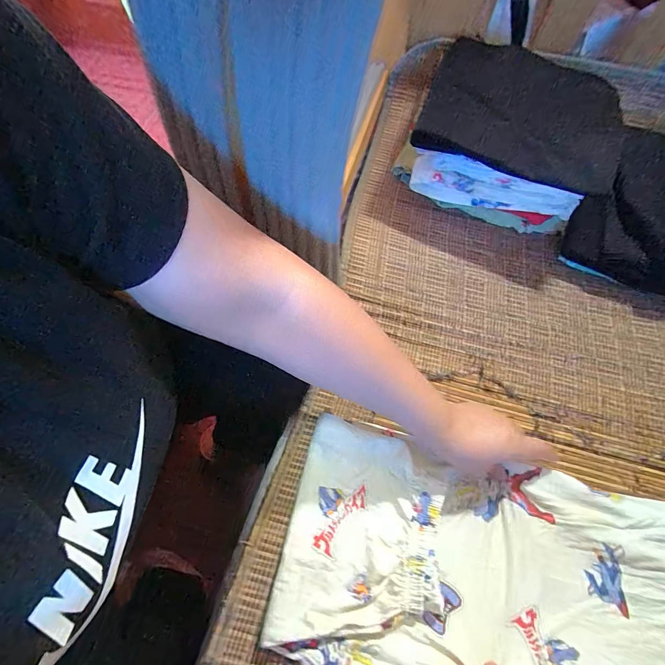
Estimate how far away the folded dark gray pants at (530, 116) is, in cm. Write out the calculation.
Opposite edges: (430, 88), (622, 146)
True size ≈ 31.8 cm
Size in pixels = √((622 − 430)² + (146 − 88)²) = 201 px
Focal length ≈ 360 px
Depth = focal length × true size / size in pixels = 360 × 31.8 / 201 = 57.0 cm
